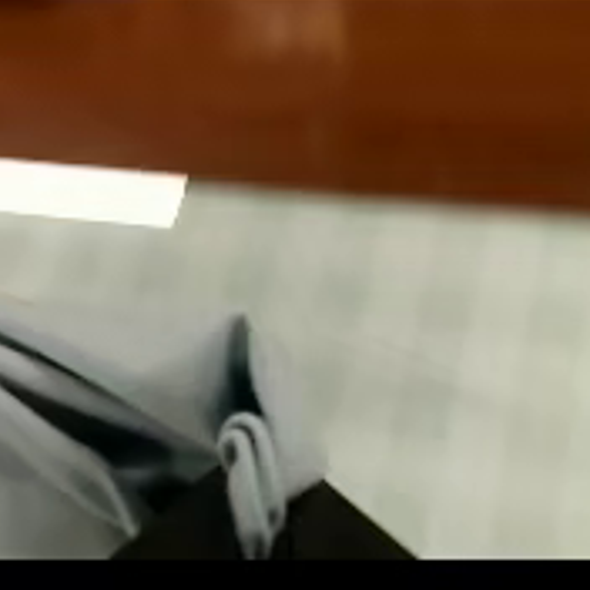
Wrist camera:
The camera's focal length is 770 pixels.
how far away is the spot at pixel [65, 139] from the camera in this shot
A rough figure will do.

About 28in

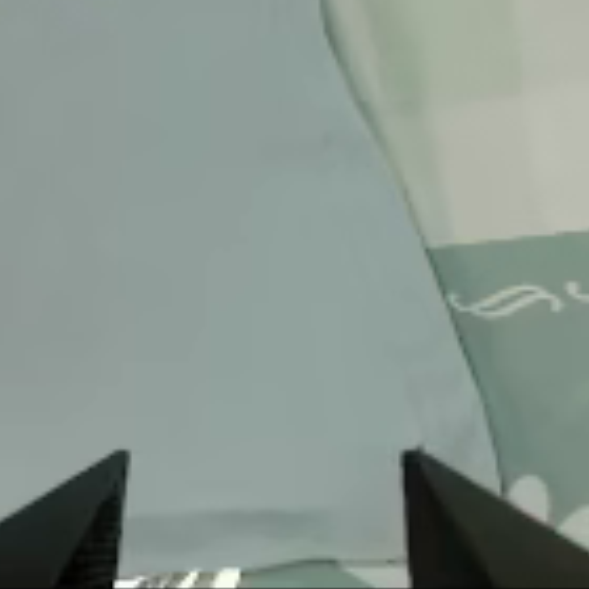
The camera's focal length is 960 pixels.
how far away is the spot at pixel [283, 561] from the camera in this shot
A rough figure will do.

About 14in

